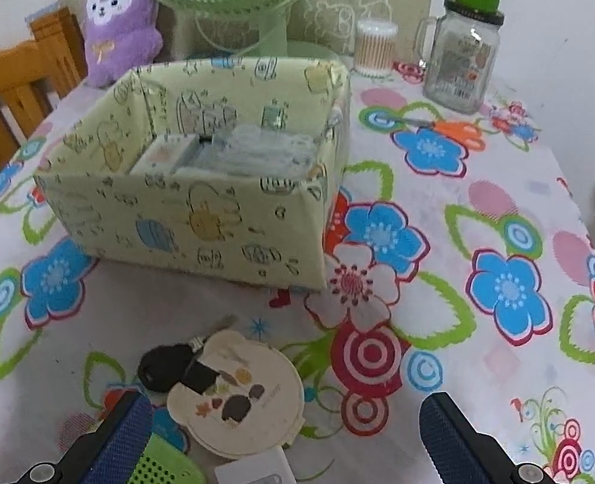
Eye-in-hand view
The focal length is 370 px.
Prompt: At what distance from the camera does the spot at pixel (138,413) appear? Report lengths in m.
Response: Roughly 0.093 metres from the viewpoint.

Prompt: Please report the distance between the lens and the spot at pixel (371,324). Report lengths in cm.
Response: The camera is 23.5 centimetres from the spot at pixel (371,324).

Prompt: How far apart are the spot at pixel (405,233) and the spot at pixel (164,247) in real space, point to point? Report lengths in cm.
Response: 18.1 centimetres or so.

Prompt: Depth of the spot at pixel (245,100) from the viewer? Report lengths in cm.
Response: 29.8 centimetres from the camera.

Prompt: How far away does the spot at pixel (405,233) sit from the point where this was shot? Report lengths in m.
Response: Estimated at 0.284 metres.

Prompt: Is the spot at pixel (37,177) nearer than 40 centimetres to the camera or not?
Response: Yep

